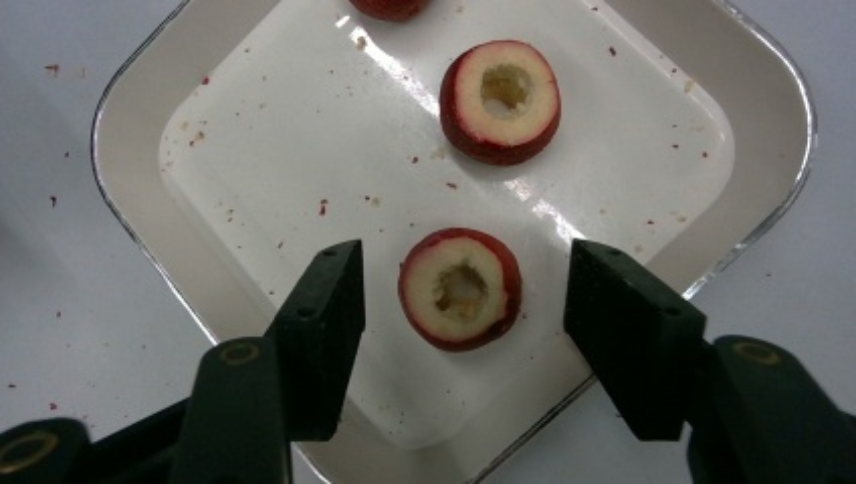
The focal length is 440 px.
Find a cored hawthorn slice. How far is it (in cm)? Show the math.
Pixel: (459, 277)
Opposite edges: (398, 289), (519, 289)
Size in the image = 519 - 398 = 121 px
True size ~ 2.9 cm
Distance from the camera = focal length * true size / size in the image = 440 * 2.9 / 121 = 10.5 cm
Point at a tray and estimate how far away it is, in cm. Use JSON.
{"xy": [275, 154], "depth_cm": 13.5}
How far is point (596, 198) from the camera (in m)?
0.119
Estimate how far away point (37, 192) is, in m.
0.152
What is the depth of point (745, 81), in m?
0.107
